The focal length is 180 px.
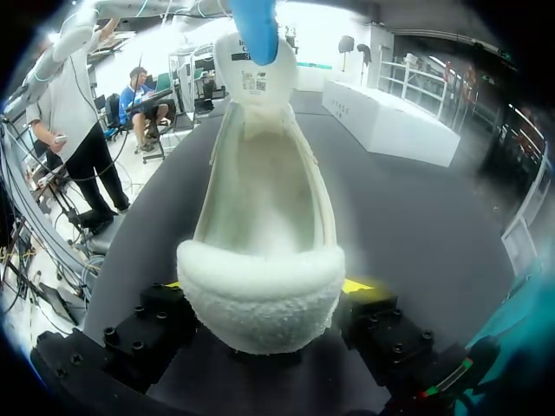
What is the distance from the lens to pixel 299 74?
0.75 meters

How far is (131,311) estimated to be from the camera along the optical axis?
111 mm

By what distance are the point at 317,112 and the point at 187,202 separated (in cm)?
46.5

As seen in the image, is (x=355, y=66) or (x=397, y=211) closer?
(x=397, y=211)

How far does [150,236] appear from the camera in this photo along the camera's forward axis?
17.3 centimetres

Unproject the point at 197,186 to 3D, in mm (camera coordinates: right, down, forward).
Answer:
(-100, -30, 232)

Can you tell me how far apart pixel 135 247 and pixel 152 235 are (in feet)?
0.08

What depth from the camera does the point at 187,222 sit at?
18.8cm

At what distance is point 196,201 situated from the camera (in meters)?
0.21

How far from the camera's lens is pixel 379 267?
147 mm

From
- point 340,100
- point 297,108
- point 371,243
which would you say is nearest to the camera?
point 371,243

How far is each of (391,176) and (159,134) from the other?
6.838 ft

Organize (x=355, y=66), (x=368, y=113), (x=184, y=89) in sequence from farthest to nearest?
(x=355, y=66) > (x=184, y=89) > (x=368, y=113)

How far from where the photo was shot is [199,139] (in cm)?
34.9

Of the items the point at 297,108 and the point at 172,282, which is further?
the point at 297,108

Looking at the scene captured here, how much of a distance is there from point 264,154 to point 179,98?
2176 mm

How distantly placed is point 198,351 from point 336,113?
0.56 meters

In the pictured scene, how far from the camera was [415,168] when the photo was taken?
281 mm

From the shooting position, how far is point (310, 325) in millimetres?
61

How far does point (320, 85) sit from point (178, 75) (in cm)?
154.2

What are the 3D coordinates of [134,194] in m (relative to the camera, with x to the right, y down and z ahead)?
(-1.311, -0.139, 1.395)

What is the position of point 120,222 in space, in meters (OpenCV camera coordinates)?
(-0.818, 0.071, 0.737)

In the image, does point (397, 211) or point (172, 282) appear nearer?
point (172, 282)
